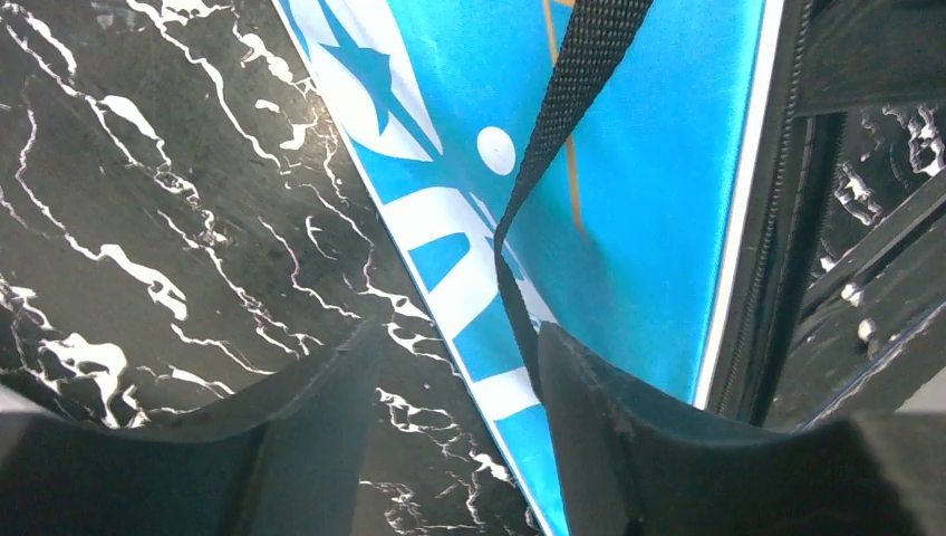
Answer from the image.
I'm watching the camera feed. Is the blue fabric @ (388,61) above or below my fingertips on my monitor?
above
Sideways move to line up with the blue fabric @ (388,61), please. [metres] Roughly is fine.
0.04 m to the left
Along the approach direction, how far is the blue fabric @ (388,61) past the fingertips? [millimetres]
155 mm
